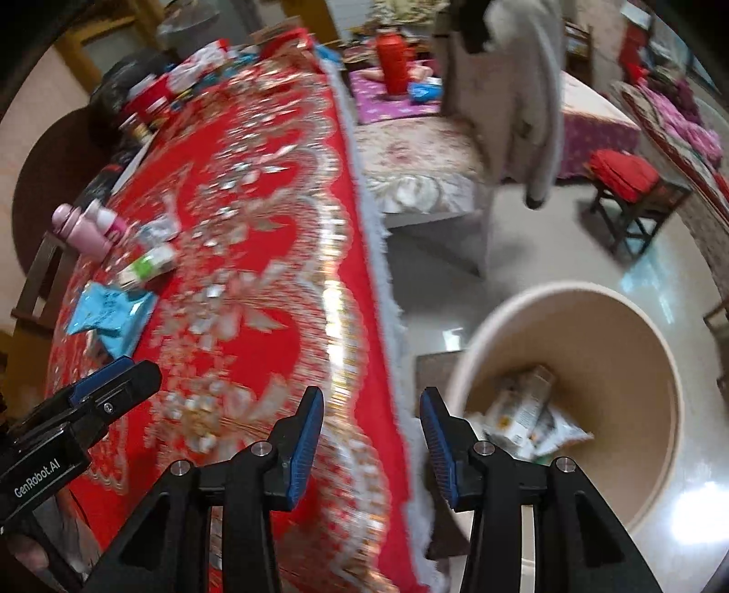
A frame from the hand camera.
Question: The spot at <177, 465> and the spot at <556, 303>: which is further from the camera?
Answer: the spot at <556, 303>

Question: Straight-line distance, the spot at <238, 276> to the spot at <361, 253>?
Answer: 4.4 inches

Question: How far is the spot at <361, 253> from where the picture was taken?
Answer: 9.3 inches

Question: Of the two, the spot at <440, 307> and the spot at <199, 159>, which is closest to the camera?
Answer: the spot at <199, 159>

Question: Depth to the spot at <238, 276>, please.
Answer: 9.3 inches

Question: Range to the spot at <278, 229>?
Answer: 9.7 inches

